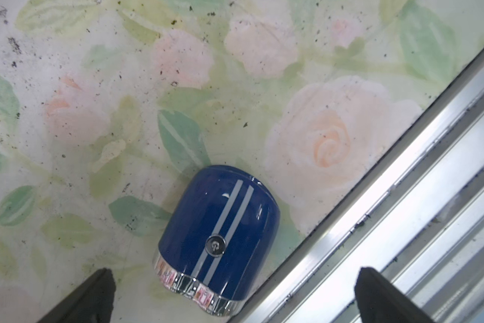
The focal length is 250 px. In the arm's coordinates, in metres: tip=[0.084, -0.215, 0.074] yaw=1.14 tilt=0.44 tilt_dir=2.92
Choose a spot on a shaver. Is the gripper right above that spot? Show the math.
Shaver: pixel (220, 235)
Where the gripper would land: (243, 252)
Offset right in the image ≈ -0.011 m
Offset up in the image ≈ 0.008 m
Image right, in the arm's axes = (cos(yaw), sin(yaw)) = (cos(1.14), sin(1.14)) = (0.418, 0.909)
Image up, in the arm's axes = (-sin(yaw), cos(yaw)) = (-0.909, 0.418)
Move = offset right * image right + offset up * image up = -0.011 * (0.418, 0.909) + 0.008 * (-0.909, 0.418) = (-0.012, -0.007) m
Target = tip + move = (0.084, -0.215) + (-0.012, -0.007) = (0.072, -0.222) m
Distance to move = sqrt((-0.012)^2 + (-0.007)^2) = 0.014 m
Lined up (within 0.02 m)? 0.014 < 0.02, so yes
